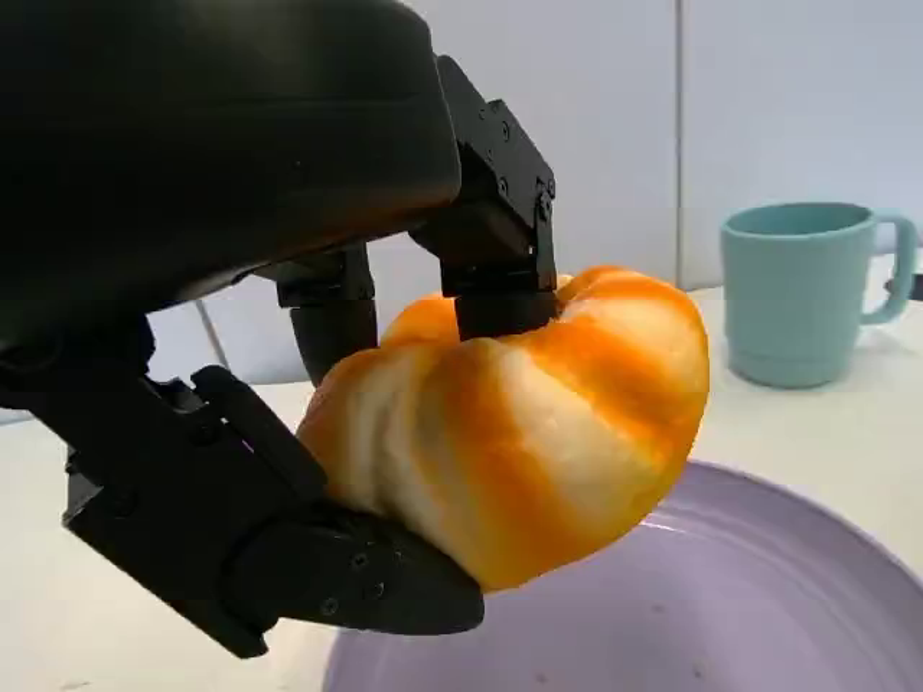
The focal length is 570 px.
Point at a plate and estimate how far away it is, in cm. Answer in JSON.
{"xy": [720, 604], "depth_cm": 21.7}
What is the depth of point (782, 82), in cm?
43.0
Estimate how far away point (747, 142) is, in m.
0.452
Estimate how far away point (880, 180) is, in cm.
48.3
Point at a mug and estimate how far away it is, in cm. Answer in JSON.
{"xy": [799, 290], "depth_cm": 32.0}
